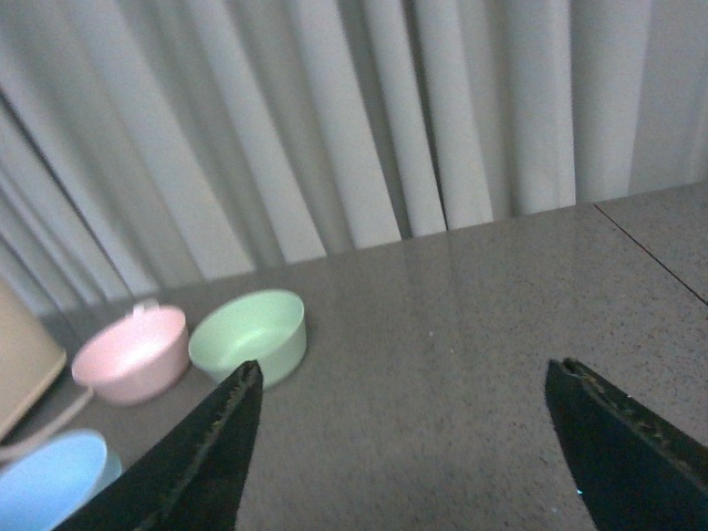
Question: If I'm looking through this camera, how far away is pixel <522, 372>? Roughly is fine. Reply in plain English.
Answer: Pixel <522, 372> has a depth from the camera of 0.36 m.

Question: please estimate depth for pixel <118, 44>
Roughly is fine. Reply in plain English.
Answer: The distance between the lens and pixel <118, 44> is 0.49 m.

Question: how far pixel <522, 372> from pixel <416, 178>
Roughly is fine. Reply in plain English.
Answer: The Euclidean distance from pixel <522, 372> to pixel <416, 178> measures 0.30 m.

